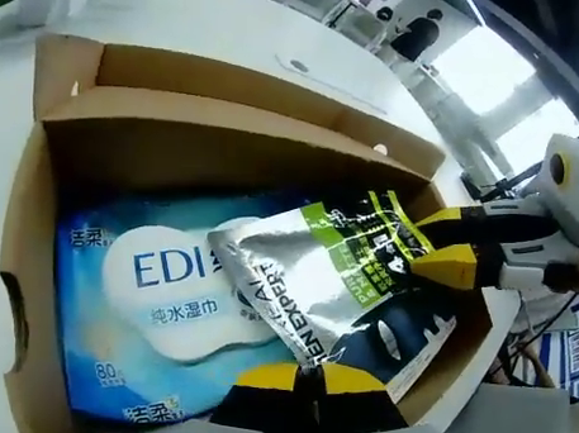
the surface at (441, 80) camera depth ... 367.6 cm
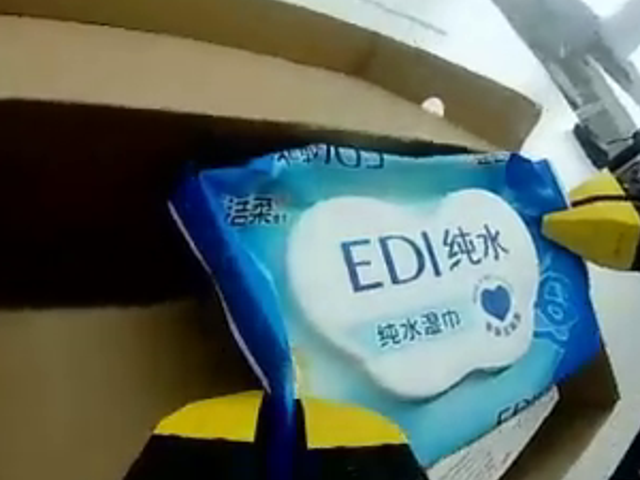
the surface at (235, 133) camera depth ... 13.5 cm
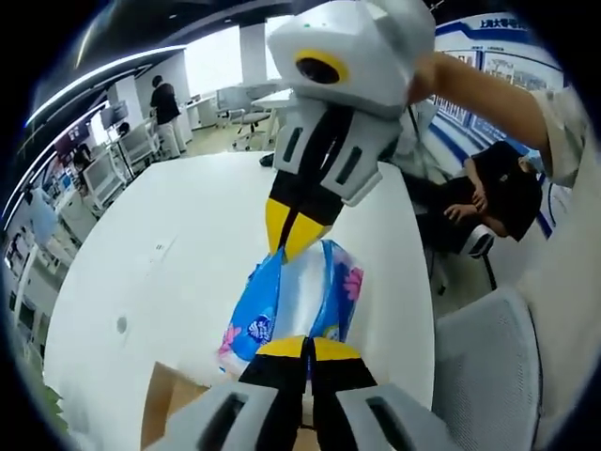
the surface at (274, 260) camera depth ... 14.1 cm
